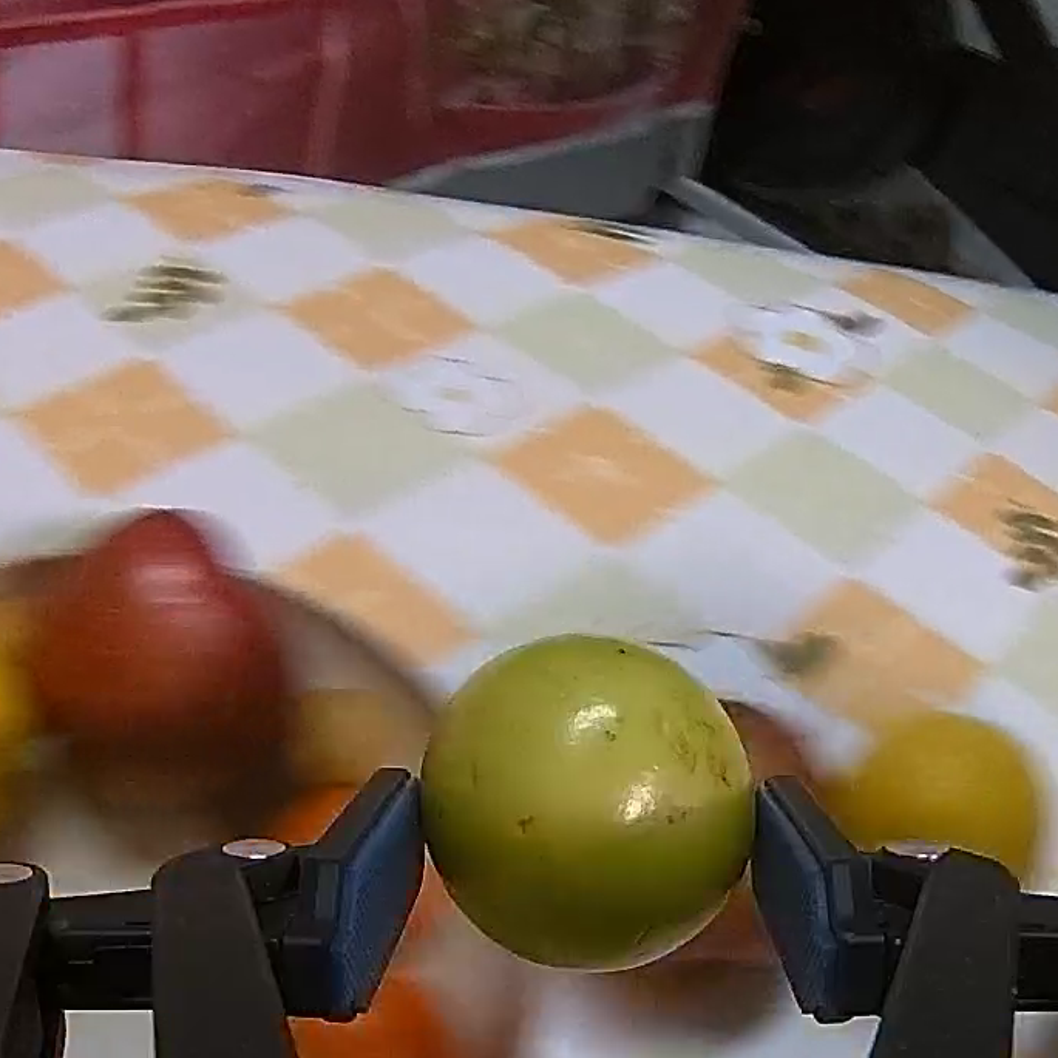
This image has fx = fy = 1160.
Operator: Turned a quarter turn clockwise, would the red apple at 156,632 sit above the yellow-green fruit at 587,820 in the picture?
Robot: Yes
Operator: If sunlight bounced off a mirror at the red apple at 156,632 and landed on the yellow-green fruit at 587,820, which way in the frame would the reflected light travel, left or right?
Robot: Right
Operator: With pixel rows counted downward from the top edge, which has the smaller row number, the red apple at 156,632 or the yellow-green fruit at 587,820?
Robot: The red apple
